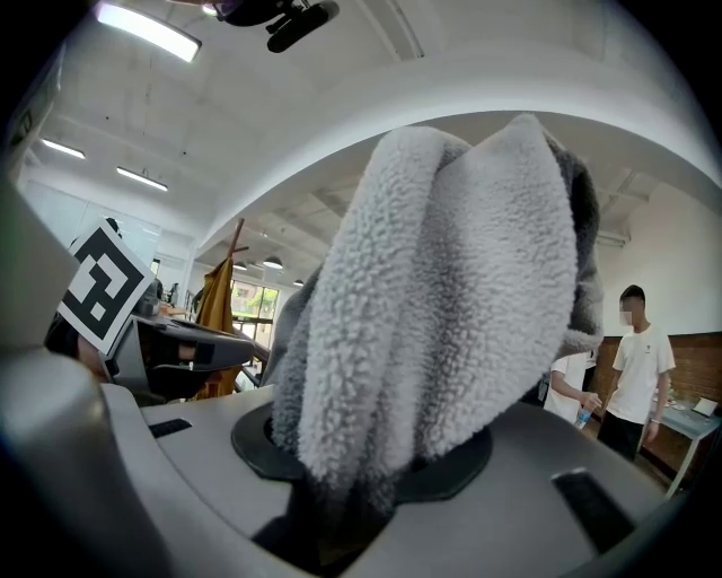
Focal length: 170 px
For this image, determine the depth of point (285, 237).
4.81 m
How far does point (344, 142) lie from the point of view of this shot?
0.79 m
closer one? point (216, 231) / point (225, 315)
point (225, 315)
I'd like to know the distance between point (260, 191) and point (216, 231).
1.72 m
How much more distant than point (260, 191) is point (212, 242)?
1.42 m
Please tell me the depth of point (307, 207) as seen from the camera.
3.77 m
Distance, point (212, 242) to point (344, 142)?
3.50 m
